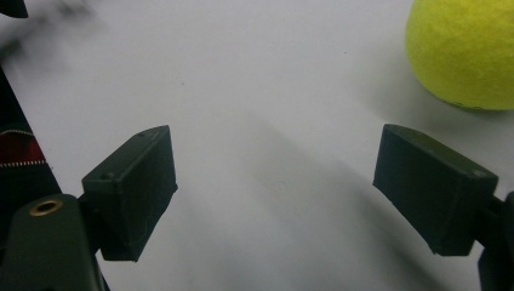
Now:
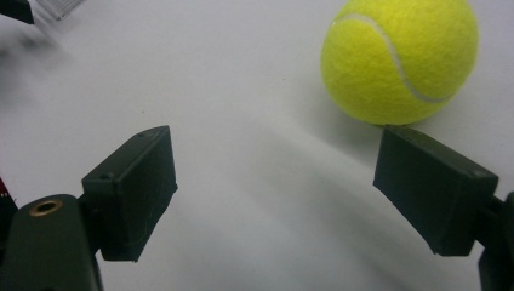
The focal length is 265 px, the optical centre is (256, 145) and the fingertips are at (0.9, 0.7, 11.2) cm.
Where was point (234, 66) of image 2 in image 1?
[287, 35]
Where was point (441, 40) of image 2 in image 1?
out of view
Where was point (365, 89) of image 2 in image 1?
[479, 58]
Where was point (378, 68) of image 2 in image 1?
[509, 29]
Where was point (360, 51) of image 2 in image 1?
[482, 7]
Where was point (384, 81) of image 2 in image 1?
[512, 49]
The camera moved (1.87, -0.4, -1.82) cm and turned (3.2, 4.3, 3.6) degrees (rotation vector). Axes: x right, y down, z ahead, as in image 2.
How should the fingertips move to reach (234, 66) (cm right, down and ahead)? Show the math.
In image 1: (287, 35)
Lens distortion: small
Without the rotation = (287, 35) rotated by (-3.2, -4.3, -3.6) degrees = (260, 51)
Shift in x = 260 - 234 = 26 px
Pixels from centre = 260 - 256 = 4 px
Depth = (focal length · move right - pixels from centre · move ahead) / shift = (265 · 1.87 - 4 · (-1.82)) / 26 = (495.55 - (-7.28)) / 26 = 502.83 / 26 = 19.3 cm
Right of the camera = (x - centre x) · depth / focal length = (234 - 256) · 19.3 / 265 = -1.6 cm
Down from the camera = (y - centre y) · depth / focal length = (66 - 145) · 19.3 / 265 = -5.8 cm
Offset = (right, down, depth) - fingertips = (-1.6, -5.8, 19.3) - (0.9, 0.7, 11.2) = (-2.5, -6.5, 8.1) cm
Would the fingertips close on that exact spot? no
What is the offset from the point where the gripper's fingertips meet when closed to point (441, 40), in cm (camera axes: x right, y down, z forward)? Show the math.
In image 1: out of view, so can't triangulate
Depth by eye ≈ 9.6 cm
Right of the camera = (x - centre x) · depth / focal length = (441 - 256) · 9.6 / 265 = 6.7 cm
Down from the camera = (y - centre y) · depth / focal length = (40 - 145) · 9.6 / 265 = -3.8 cm
Offset = (right, down, depth) - fingertips = (6.7, -3.8, 9.6) - (0.9, 0.7, 11.2) = (5.8, -4.5, -1.6) cm
Would the fingertips close on that exact spot? no
